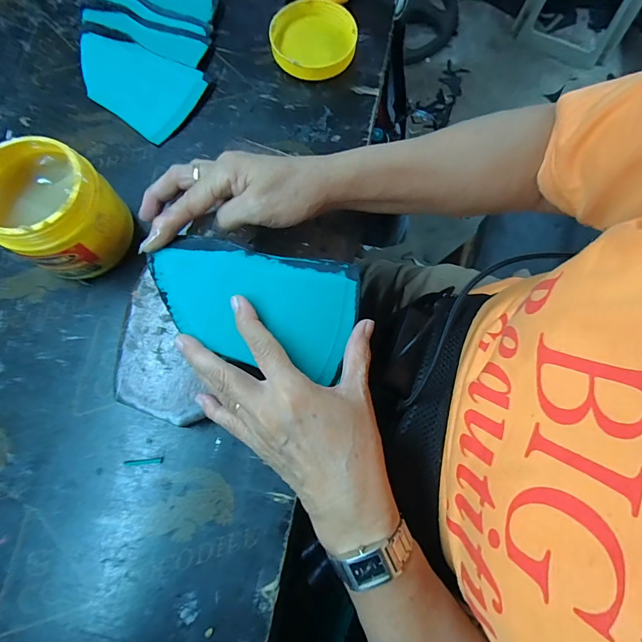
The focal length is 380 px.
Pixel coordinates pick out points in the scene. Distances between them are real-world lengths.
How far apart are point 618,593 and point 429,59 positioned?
157.8 centimetres

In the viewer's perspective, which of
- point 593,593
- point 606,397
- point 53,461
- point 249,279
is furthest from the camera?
point 53,461

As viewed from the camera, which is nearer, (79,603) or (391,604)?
(391,604)

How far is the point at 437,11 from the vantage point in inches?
53.87

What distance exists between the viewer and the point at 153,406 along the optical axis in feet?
1.040

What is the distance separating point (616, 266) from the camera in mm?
198

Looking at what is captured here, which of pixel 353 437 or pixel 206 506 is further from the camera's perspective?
pixel 206 506

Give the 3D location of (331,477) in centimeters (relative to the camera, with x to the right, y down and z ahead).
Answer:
(0.7, 9.6, 23.3)

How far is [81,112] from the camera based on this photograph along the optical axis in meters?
0.426

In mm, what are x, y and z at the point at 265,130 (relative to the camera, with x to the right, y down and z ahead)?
(-59, -203, 415)

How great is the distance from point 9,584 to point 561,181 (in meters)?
0.529

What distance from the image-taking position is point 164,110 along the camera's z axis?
42.0 centimetres

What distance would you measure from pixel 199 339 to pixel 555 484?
234 millimetres

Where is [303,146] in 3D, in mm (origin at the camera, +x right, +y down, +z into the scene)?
(-18, -184, 409)

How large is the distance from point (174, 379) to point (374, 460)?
0.596ft

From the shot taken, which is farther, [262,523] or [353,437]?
[262,523]

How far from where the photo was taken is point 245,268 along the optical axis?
0.955ft

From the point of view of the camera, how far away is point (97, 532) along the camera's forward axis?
30.8 centimetres

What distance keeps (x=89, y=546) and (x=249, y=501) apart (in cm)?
12.9

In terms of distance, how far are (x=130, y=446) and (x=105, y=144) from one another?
31.3 centimetres

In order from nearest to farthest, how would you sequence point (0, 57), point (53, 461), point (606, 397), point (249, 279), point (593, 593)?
1. point (593, 593)
2. point (606, 397)
3. point (249, 279)
4. point (53, 461)
5. point (0, 57)

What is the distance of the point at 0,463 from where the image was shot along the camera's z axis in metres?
0.325

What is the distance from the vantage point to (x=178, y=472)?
31.9 cm
